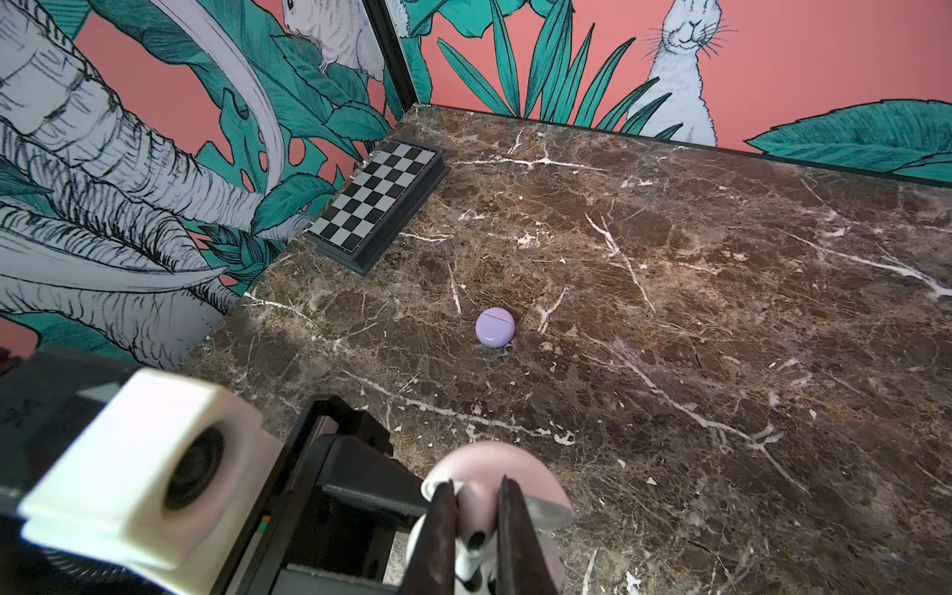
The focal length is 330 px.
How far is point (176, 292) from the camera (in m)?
0.529
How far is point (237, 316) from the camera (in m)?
0.548
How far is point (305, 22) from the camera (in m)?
0.559
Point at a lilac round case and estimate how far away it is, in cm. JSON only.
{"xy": [494, 323], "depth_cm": 41.4}
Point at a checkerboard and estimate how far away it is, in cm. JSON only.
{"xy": [355, 211], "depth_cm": 55.2}
